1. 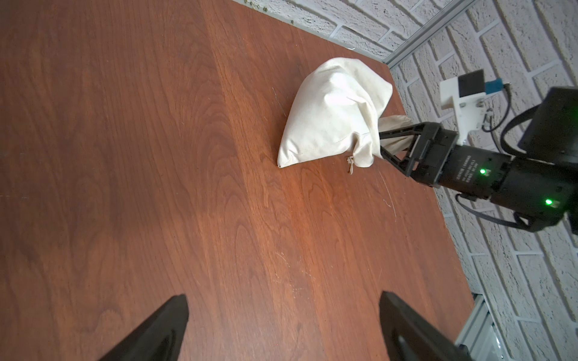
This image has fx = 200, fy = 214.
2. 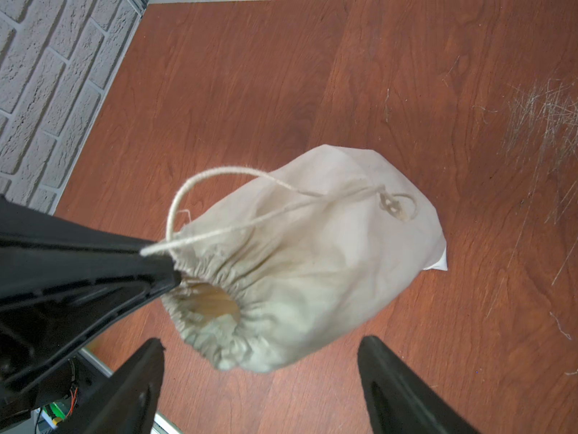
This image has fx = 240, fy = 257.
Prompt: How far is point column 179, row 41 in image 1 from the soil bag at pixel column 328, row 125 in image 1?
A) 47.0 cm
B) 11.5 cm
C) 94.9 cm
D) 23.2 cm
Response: D)

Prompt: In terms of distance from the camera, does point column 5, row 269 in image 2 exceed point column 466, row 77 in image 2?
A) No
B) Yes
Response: A)

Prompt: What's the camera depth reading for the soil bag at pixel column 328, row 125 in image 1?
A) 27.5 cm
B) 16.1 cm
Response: A)

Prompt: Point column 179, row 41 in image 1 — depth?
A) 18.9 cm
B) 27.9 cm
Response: B)

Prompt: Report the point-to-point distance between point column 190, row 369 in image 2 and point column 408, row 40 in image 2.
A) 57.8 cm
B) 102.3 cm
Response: A)

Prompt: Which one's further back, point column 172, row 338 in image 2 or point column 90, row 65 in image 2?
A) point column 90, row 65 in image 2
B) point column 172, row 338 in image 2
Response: A)

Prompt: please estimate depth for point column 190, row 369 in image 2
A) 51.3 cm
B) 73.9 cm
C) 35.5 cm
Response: C)

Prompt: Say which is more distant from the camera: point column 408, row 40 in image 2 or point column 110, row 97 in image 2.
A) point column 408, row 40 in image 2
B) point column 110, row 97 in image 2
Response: B)

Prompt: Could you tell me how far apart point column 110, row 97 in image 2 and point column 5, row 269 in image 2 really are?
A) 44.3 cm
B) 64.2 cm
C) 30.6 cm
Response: B)

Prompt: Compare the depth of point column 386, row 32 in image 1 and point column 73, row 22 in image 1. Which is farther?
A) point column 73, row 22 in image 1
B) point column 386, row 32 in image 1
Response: B)

